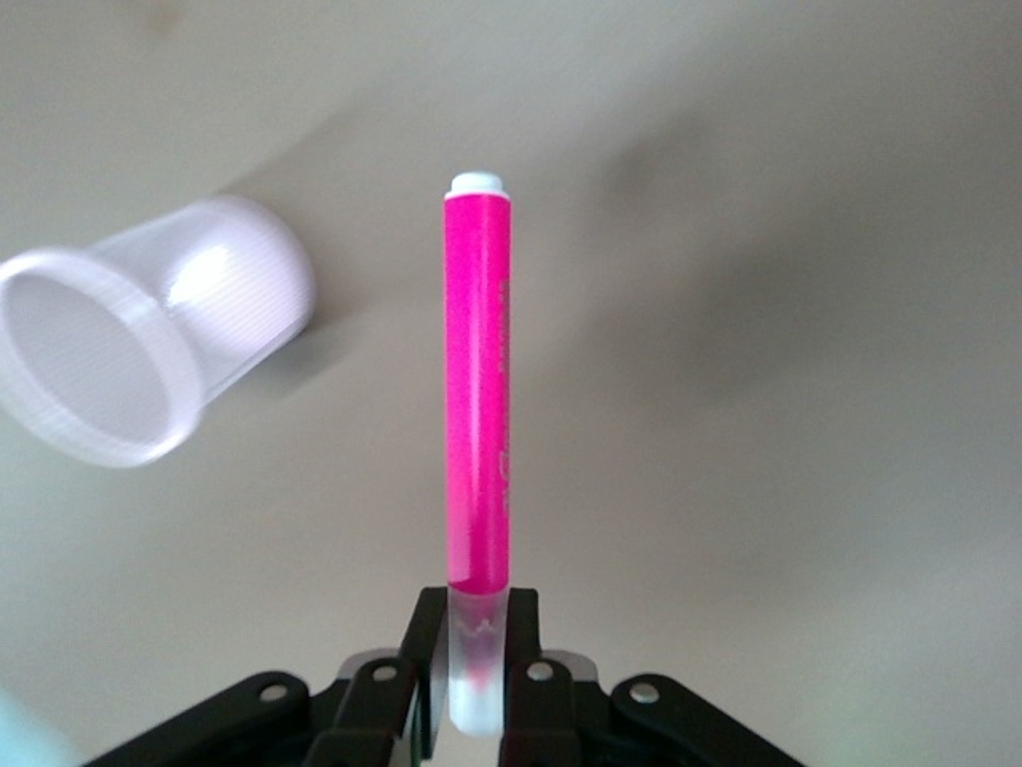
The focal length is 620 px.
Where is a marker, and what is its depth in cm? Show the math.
Pixel: (476, 206)
Endpoints: (477, 173), (477, 734)
Span in the image = 734 − 173 = 561 px
True span ≈ 12.7 cm
Distance = focal length × true span ÷ span in the image = 620 × 12.7 ÷ 561 = 14.0 cm
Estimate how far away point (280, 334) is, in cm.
28.8
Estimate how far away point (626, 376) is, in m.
0.293
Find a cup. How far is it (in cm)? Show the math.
Pixel: (211, 267)
Endpoints: (126, 232), (185, 438)
Span in the image = √((185 − 126)² + (438 − 232)²) = 214 px
True span ≈ 8.5 cm
Distance = focal length × true span ÷ span in the image = 620 × 8.5 ÷ 214 = 24.6 cm
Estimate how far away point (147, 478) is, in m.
0.409
